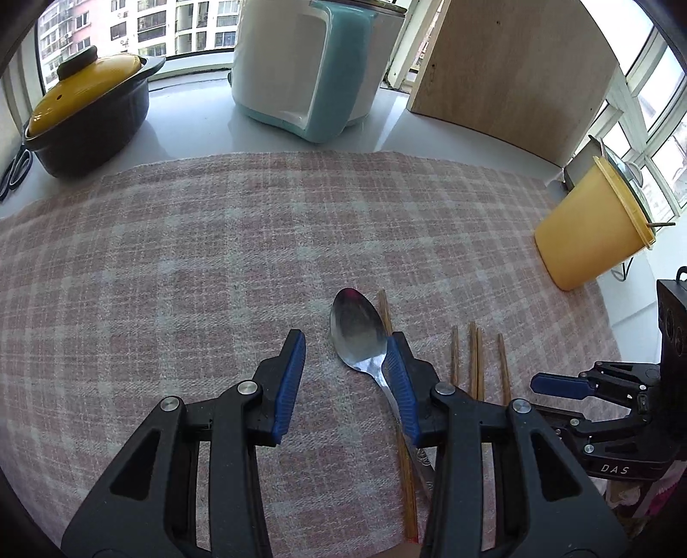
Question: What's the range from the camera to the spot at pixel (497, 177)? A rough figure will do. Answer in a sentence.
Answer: From the viewpoint of this photo, the spot at pixel (497, 177) is 306 mm away.

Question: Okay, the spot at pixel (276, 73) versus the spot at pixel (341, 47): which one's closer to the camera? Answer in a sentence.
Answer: The spot at pixel (276, 73) and the spot at pixel (341, 47) differ in depth, and the closer of them is the spot at pixel (341, 47).

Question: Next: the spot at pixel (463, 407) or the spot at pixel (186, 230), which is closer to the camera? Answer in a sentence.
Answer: Looking at the spot at pixel (463, 407) and the spot at pixel (186, 230), what sits nearer the lens is the spot at pixel (463, 407).

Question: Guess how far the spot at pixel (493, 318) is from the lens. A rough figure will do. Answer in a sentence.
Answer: Along the camera's viewing axis, the spot at pixel (493, 318) is 192 mm out.

